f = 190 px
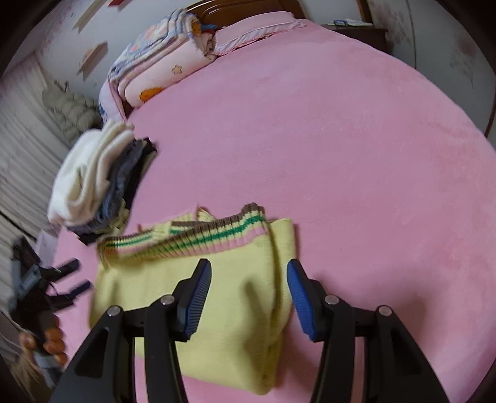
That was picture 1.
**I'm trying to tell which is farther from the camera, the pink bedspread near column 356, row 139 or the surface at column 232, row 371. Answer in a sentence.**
My answer is the pink bedspread near column 356, row 139.

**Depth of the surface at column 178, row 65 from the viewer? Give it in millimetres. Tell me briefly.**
Maybe 781 mm.

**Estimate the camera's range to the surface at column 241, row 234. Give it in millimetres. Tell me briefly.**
Estimated at 194 mm.

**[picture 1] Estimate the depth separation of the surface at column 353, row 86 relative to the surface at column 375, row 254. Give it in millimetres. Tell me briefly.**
Roughly 126 mm.

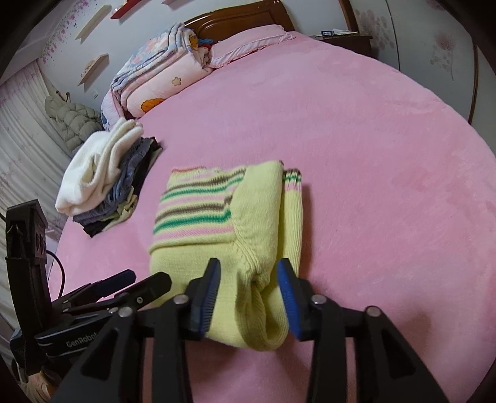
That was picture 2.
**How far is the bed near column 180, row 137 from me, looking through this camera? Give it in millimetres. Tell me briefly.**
Somewhere near 473 mm.

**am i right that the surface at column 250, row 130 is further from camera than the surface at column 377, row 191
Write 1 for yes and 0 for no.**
1

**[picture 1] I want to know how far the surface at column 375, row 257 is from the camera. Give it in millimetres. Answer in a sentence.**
The surface at column 375, row 257 sits about 136 mm away.

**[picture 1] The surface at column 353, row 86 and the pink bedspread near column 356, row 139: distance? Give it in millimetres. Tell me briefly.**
About 172 mm, straight-line.

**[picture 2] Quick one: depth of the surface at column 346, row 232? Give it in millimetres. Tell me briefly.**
Maybe 160 mm.

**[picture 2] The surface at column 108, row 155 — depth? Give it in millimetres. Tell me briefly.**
Around 344 mm.

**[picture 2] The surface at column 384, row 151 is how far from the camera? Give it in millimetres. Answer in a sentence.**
The camera is 186 mm from the surface at column 384, row 151.

